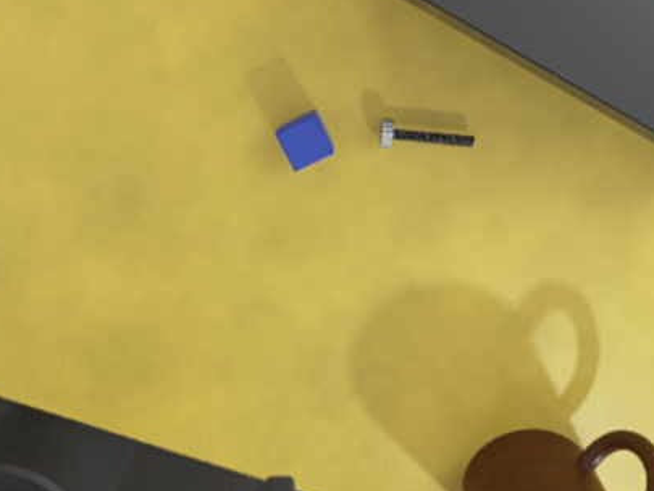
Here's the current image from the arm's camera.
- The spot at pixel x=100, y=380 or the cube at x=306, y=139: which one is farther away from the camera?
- the spot at pixel x=100, y=380
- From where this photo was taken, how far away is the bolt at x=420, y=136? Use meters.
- 0.334 m
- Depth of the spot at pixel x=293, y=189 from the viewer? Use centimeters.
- 35.3 cm
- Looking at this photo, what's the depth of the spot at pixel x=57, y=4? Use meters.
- 0.326 m
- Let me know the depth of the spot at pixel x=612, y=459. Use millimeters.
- 400 mm
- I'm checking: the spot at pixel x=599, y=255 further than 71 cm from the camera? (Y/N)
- N
